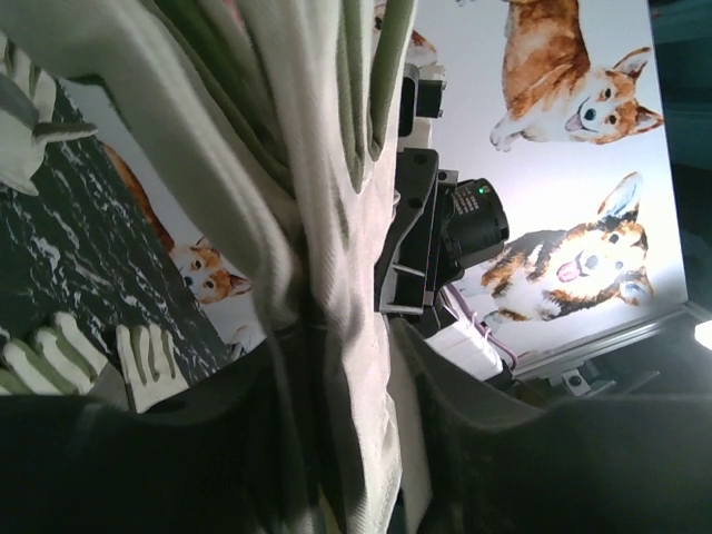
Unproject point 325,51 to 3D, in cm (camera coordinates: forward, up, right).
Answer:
(7.0, 3.6, -0.4)

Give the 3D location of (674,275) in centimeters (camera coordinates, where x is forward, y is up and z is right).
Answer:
(91.4, -0.9, 69.4)

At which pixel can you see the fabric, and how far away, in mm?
[334, 278], 83 mm

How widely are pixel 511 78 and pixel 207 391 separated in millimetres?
830

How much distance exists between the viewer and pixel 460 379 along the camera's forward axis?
0.09 m

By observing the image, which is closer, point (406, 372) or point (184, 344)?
point (406, 372)

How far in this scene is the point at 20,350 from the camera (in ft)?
1.35

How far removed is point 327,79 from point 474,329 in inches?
18.78

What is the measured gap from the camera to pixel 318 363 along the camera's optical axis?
0.295ft

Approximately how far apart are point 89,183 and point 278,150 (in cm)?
68.7

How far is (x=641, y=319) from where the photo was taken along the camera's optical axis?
94.7cm

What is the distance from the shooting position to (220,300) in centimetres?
90.9

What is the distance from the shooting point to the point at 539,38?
739 mm

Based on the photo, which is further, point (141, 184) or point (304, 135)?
point (141, 184)

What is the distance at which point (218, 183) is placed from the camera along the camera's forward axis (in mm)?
68

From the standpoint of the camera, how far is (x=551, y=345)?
96.1 cm

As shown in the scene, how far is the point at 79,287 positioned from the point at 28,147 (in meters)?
0.18

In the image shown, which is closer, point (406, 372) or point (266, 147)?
point (266, 147)
